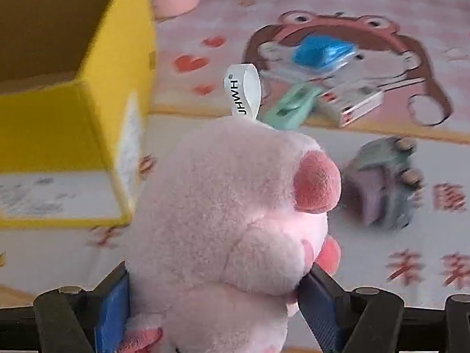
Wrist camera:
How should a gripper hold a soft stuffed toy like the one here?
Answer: Gently, around its body
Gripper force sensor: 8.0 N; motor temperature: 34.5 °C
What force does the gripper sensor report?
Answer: The gripper force sensor reports 8.0 N.
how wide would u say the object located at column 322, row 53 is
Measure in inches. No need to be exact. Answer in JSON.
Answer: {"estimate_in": 2}
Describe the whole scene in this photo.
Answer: A pink plush toy is at the front of the view, between the dark jaws of a gripper. Behind it is a surface printed with a cartoon character and red marks, with several small items lying on it. A yellow box stands on the left.
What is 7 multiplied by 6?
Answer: 42
